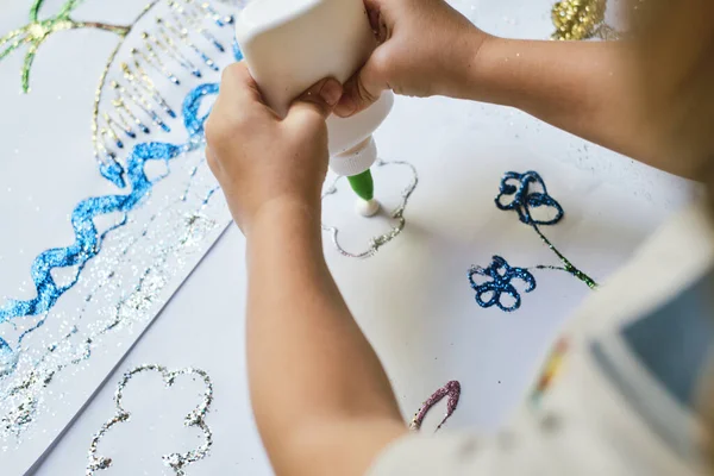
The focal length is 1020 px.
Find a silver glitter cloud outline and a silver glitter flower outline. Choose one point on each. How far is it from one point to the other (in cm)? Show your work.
Silver glitter cloud outline: pixel (393, 214), depth ≈ 52.6 cm
Silver glitter flower outline: pixel (188, 421), depth ≈ 48.0 cm
Difference in the image plane ≈ 13.9 cm
Depth difference = 52.6 - 48.0 = 4.6 cm
Total distance = sqrt(difference in the image plane^2 + depth difference^2) = sqrt(13.9^2 + 4.6^2) = 14.6 cm
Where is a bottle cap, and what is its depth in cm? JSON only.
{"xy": [355, 158], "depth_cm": 48.3}
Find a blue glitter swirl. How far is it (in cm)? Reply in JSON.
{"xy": [500, 283], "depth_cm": 48.7}
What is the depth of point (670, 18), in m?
0.301
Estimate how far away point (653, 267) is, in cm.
31.8
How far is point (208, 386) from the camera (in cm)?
48.8
